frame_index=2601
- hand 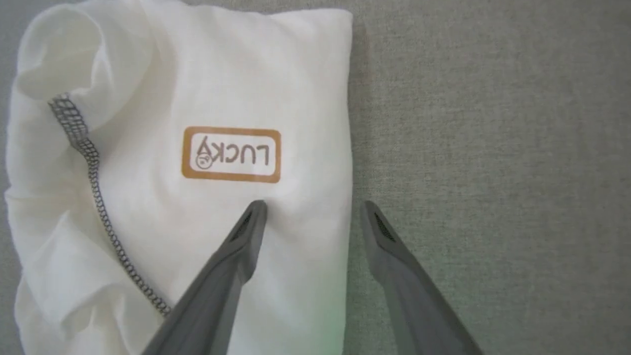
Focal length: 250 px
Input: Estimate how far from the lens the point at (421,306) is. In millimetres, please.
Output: About 63 mm
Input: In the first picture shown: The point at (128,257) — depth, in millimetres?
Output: About 123 mm
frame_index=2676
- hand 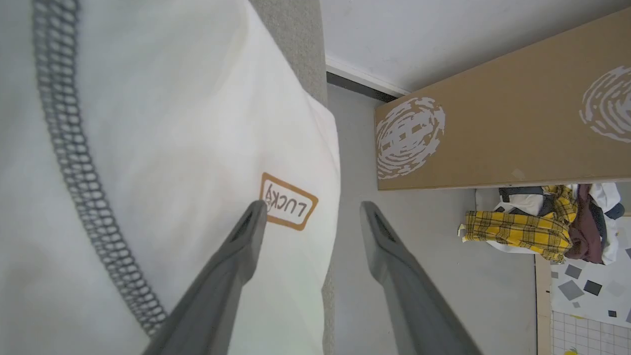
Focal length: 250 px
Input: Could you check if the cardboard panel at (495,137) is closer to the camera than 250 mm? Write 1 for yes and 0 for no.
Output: 0
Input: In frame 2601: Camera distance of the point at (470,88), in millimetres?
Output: About 122 mm
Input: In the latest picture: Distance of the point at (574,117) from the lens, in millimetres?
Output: About 382 mm
